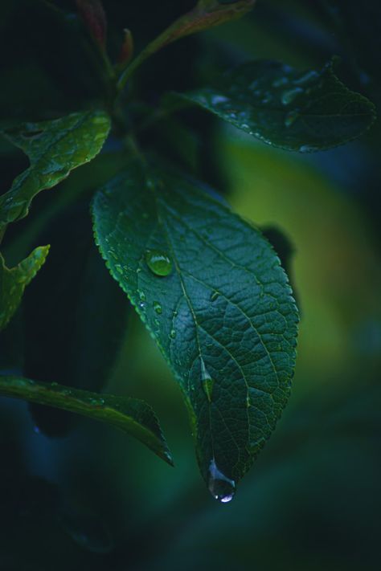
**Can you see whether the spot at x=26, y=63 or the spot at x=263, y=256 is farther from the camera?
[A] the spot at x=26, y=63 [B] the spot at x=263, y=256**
A

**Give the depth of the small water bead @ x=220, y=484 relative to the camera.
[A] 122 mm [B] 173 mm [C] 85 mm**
B

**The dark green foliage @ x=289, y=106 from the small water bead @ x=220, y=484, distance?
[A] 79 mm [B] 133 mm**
A

